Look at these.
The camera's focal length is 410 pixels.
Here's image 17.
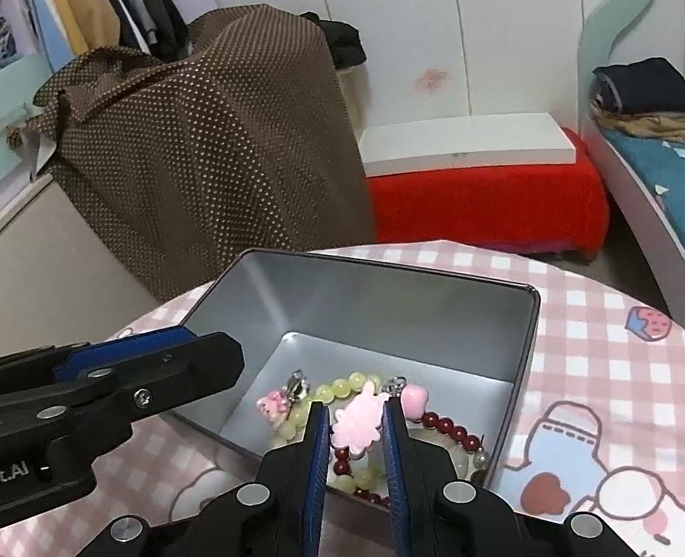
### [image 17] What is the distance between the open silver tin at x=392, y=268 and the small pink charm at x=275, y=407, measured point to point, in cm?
~9.7 cm

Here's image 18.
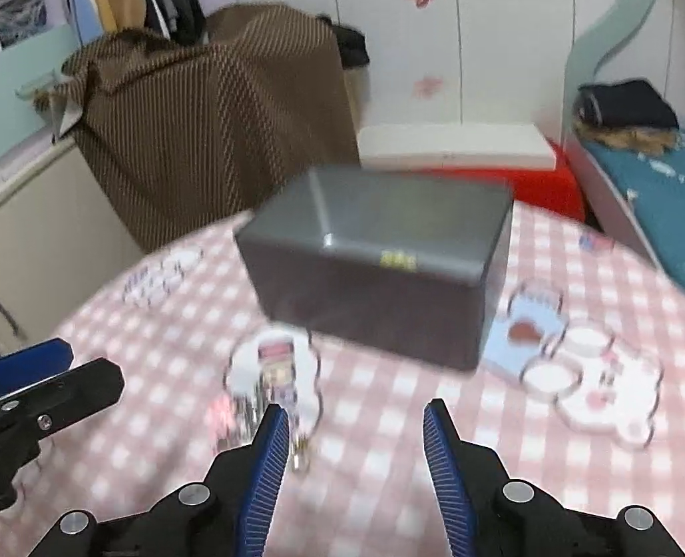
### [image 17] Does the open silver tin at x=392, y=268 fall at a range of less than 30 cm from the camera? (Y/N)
Y

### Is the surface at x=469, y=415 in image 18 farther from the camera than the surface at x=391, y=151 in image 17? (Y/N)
N

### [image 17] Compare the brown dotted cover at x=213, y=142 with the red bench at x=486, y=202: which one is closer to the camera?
the brown dotted cover

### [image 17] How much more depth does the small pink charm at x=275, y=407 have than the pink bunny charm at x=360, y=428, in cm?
~8.2 cm

